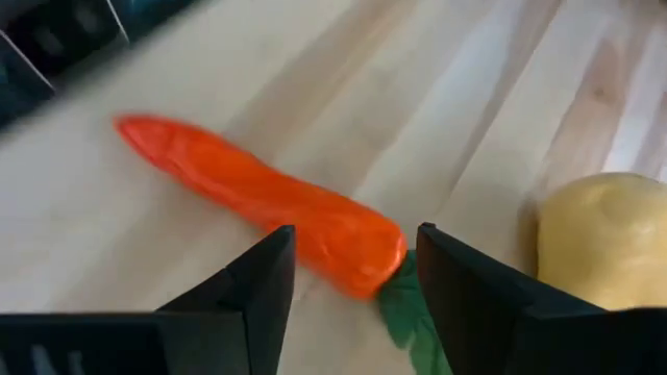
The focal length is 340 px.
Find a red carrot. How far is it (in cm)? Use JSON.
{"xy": [350, 241], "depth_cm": 14.7}
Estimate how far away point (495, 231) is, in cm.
21.0
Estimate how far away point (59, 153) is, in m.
0.164
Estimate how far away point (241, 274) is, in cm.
7.1
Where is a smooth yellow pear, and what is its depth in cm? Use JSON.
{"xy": [602, 215], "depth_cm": 16.3}
